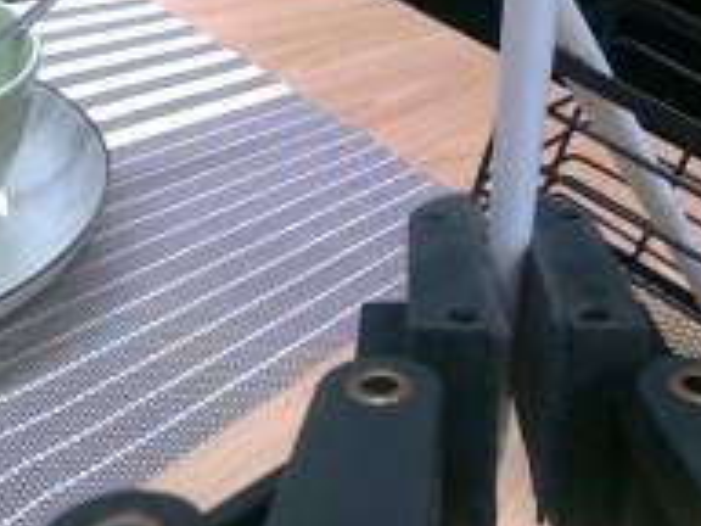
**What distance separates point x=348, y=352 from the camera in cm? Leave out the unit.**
29.1

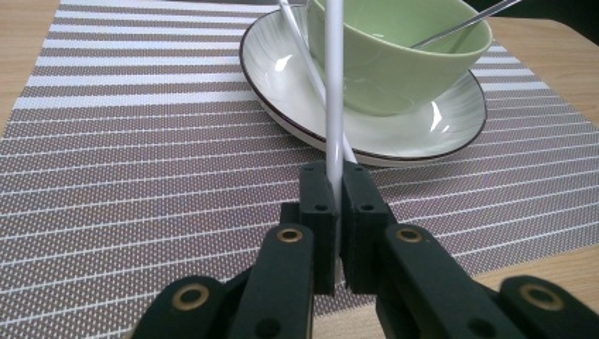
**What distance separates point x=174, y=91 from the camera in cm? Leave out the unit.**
21.8

